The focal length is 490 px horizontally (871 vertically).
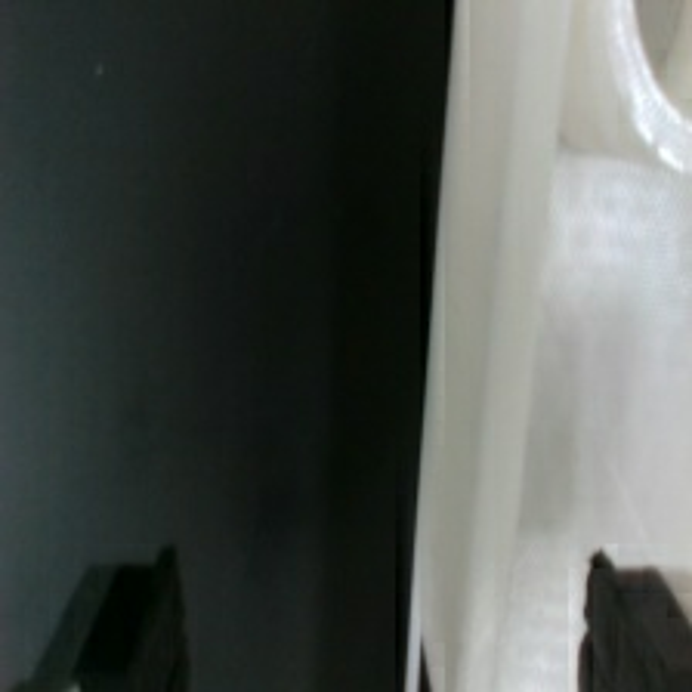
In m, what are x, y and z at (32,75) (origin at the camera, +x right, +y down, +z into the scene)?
(-0.057, -0.027, 0.088)

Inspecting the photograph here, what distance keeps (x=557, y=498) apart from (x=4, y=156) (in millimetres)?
116

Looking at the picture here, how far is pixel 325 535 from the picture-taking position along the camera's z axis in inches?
4.09

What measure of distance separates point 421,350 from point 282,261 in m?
0.03

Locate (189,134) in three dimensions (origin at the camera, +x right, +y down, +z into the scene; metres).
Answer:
(-0.030, -0.022, 0.091)

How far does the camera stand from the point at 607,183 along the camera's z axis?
0.10m

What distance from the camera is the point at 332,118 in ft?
0.30

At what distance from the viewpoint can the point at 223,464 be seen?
101mm

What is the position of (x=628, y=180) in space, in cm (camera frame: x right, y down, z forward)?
(5.5, -1.8, 9.7)

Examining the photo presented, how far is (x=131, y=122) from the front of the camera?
90 millimetres

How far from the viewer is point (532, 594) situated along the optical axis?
0.11m

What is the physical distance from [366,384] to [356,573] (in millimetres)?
24

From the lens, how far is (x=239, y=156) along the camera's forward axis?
0.303 feet

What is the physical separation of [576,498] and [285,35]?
81 millimetres

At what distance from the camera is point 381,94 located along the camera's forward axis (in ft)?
0.30

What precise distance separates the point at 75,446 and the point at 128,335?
0.67 inches

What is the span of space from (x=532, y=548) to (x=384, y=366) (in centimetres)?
4.0

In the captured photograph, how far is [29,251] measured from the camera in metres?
0.09
